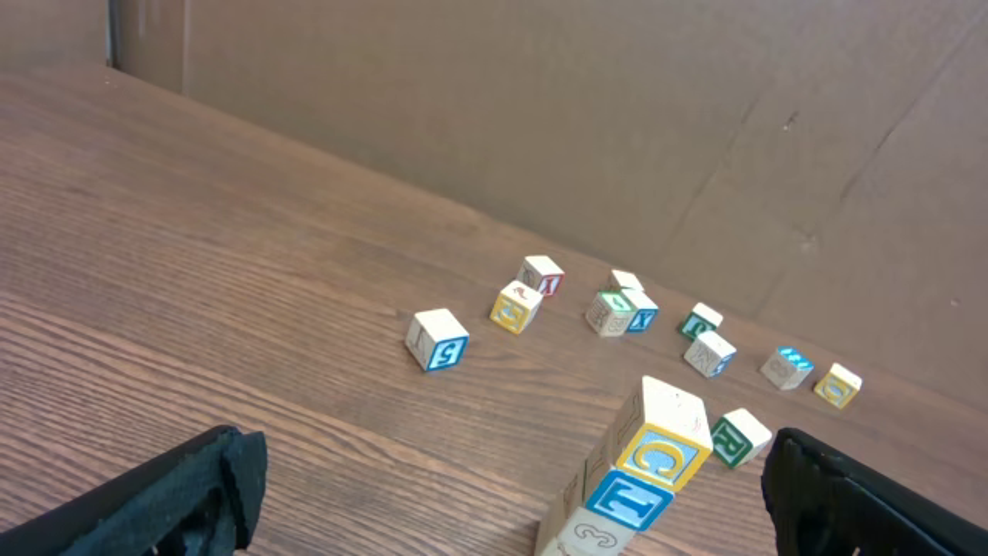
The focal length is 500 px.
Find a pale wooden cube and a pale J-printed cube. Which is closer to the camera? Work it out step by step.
Pale wooden cube: pixel (541, 275), depth ~ 47.6 cm
Pale J-printed cube: pixel (437, 339), depth ~ 33.8 cm
Comparison: 33.8 < 47.6
Closer: pale J-printed cube
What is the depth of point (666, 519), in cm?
31.7
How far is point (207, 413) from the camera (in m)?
0.266
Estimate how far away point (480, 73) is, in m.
0.572
